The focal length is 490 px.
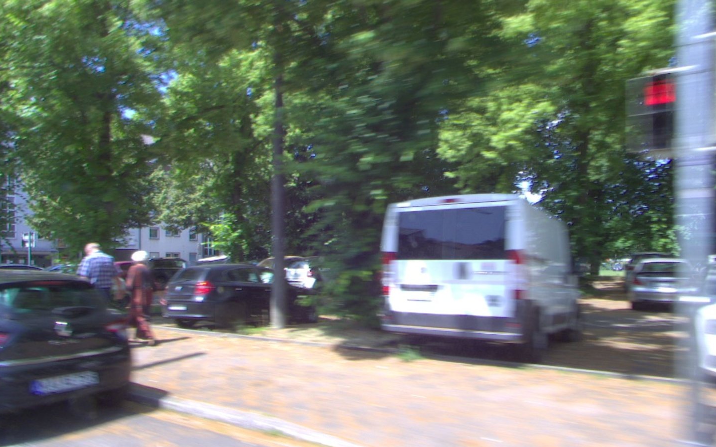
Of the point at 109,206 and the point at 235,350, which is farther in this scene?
the point at 109,206

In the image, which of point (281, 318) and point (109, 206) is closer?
point (281, 318)

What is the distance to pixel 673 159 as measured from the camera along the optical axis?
358 centimetres

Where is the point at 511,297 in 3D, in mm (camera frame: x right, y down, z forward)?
(1924, 899, 6053)

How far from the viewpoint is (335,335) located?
8509mm

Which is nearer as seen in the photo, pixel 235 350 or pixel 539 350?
pixel 539 350

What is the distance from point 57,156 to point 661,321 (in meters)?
16.3

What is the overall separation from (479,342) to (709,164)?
4.07 m

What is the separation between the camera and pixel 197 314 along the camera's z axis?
10055mm

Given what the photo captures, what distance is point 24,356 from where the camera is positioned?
422cm

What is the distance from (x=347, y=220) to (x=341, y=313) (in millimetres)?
1561

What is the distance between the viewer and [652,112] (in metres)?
3.64

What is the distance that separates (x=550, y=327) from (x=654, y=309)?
861cm

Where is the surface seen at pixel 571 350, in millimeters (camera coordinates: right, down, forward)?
(3615, 2069, 8059)

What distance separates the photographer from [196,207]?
4180cm

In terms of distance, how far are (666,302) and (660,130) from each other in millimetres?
11261

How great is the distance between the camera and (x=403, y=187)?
7645mm

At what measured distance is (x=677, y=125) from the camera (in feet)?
11.4

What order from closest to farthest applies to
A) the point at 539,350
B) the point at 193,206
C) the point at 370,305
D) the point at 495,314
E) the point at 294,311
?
1. the point at 495,314
2. the point at 539,350
3. the point at 370,305
4. the point at 294,311
5. the point at 193,206

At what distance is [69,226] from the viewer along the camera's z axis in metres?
13.0

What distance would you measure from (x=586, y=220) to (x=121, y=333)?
50.1 feet

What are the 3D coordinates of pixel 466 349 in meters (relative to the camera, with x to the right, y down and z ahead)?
(1.83, 2.05, 8.10)

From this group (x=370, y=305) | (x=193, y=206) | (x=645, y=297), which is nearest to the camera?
(x=370, y=305)
